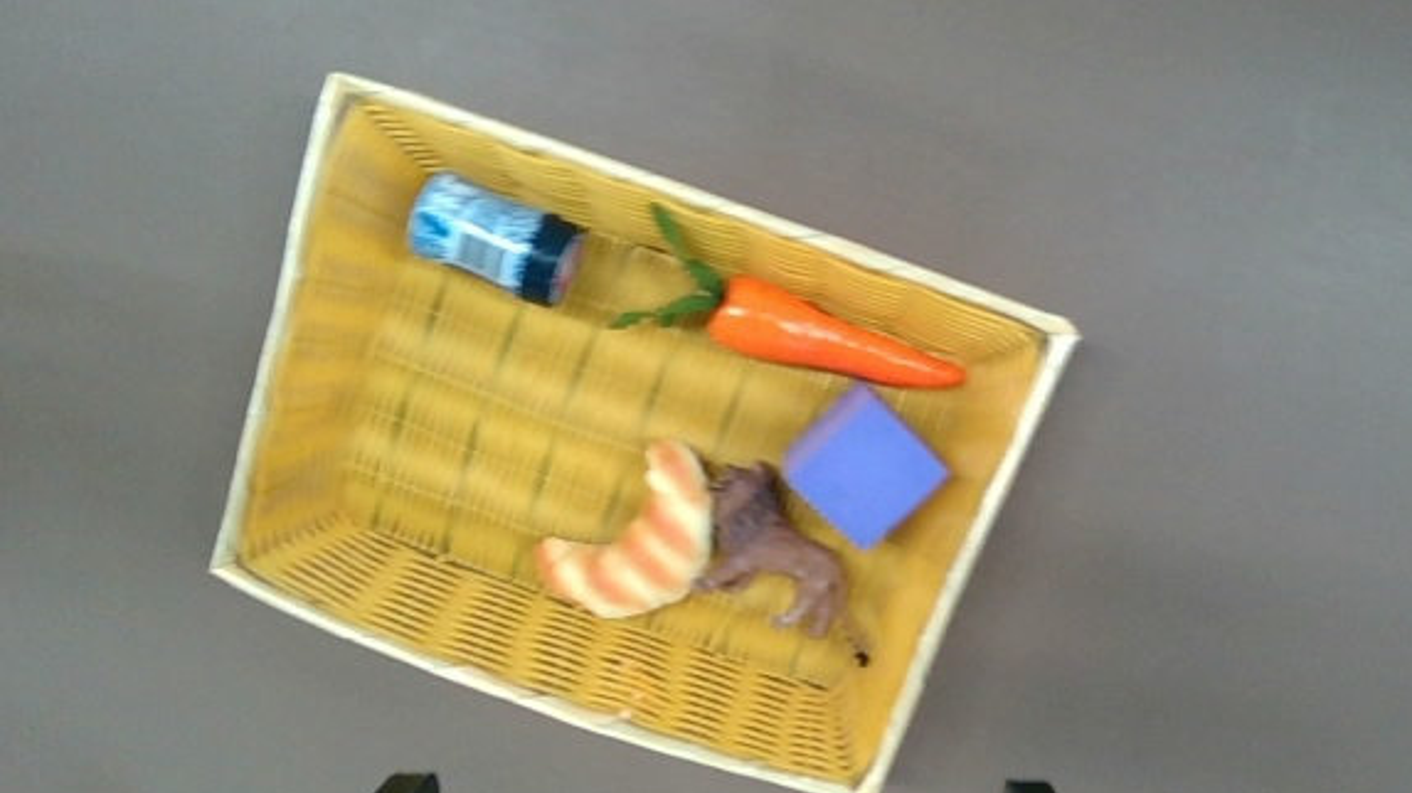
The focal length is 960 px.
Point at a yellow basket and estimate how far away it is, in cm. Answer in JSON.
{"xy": [439, 424], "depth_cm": 55.2}
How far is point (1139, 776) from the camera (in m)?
0.591
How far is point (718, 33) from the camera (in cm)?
51.5
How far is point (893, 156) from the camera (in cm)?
52.5
